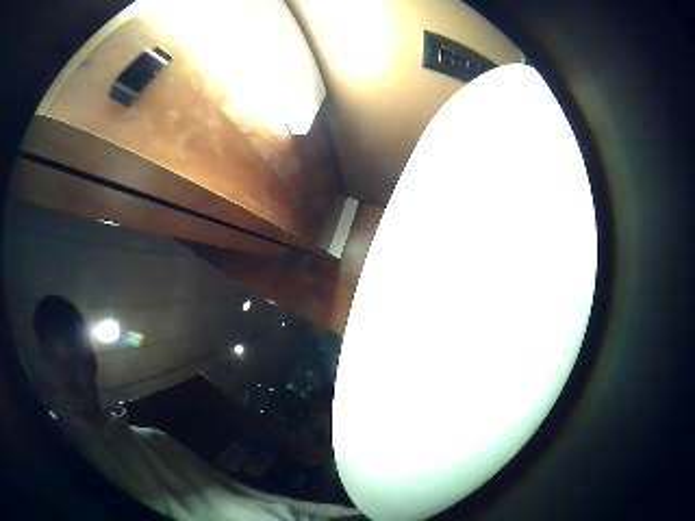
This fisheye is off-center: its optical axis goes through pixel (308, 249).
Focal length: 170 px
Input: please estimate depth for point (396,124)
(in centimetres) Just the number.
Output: 30.2
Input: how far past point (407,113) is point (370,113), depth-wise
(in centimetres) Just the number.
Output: 4.2
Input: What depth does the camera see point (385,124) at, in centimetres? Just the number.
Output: 31.6
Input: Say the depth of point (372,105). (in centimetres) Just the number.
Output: 27.1
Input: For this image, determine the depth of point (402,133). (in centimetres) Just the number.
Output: 32.0
